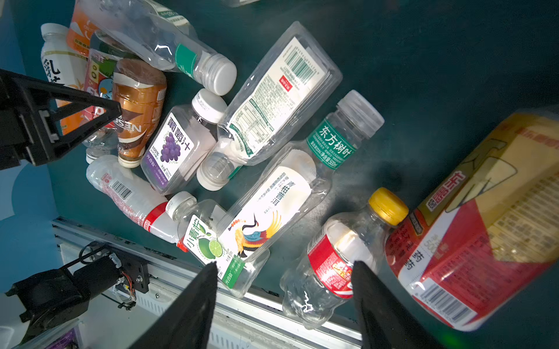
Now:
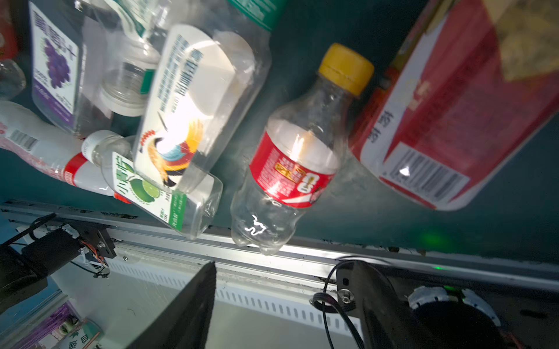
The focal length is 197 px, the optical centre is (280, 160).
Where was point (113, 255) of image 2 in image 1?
[146, 290]
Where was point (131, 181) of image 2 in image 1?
[200, 239]
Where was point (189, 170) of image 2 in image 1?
[259, 248]
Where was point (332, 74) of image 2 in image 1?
[377, 209]
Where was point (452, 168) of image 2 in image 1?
[464, 303]
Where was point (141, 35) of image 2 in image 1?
[248, 155]
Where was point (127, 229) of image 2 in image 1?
[166, 269]
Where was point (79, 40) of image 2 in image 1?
[196, 141]
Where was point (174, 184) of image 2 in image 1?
[245, 256]
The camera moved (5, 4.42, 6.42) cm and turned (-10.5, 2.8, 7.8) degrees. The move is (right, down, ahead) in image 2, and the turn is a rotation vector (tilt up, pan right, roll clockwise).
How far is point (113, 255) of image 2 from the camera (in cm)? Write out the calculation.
Same point in image 1: (146, 290)
Lens distortion: small, but non-square pixels can throw off triangulation
Depth by eye ≈ 37.5 cm
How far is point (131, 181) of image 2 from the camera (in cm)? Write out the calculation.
Same point in image 1: (200, 239)
Lens distortion: small
With the camera's turn undone = (200, 239) rotated by (10.5, -2.8, -7.8) degrees = (202, 211)
Shift in x = 202 - 131 = 71 px
Pixels from centre = 202 - 280 = -78 px
Depth = (focal length * move right - pixels from centre * move ahead) / shift = (197 * 5 - (-78) * 6.42) / 71 = (985 - (-500.76)) / 71 = 1485.76 / 71 = 20.9 cm
